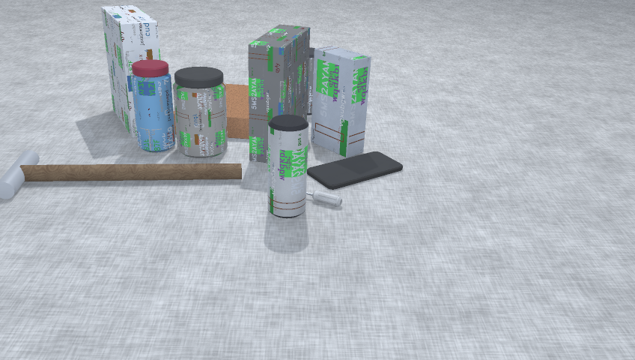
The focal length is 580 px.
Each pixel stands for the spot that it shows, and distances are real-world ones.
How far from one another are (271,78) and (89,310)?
43.9 centimetres

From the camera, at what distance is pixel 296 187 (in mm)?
774

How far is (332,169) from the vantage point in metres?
0.922

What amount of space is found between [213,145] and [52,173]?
0.246 metres

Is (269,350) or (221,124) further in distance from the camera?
(221,124)

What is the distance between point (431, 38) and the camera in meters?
1.848

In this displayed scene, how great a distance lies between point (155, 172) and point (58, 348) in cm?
35.3

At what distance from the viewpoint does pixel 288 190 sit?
77.3 centimetres

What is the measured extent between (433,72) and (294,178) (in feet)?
2.760

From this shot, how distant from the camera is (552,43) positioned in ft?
6.078

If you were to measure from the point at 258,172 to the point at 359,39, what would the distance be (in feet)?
3.268

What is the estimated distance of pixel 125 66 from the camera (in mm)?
967

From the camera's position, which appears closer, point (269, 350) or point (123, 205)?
point (269, 350)

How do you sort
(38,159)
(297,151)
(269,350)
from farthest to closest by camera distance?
(38,159) → (297,151) → (269,350)

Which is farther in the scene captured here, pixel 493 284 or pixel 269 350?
pixel 493 284

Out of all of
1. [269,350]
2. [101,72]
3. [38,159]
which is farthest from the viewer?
[101,72]

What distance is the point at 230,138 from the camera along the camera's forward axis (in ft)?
3.419

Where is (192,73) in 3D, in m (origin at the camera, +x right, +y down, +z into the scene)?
(-0.200, -0.169, 0.926)

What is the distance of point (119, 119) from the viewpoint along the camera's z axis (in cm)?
110.2

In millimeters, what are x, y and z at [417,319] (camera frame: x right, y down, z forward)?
(106, 148, 617)

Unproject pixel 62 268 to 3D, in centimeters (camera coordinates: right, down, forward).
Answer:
(-29.4, 10.2, 67.1)

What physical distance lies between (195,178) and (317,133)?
24.8 centimetres

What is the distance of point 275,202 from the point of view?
0.786 metres
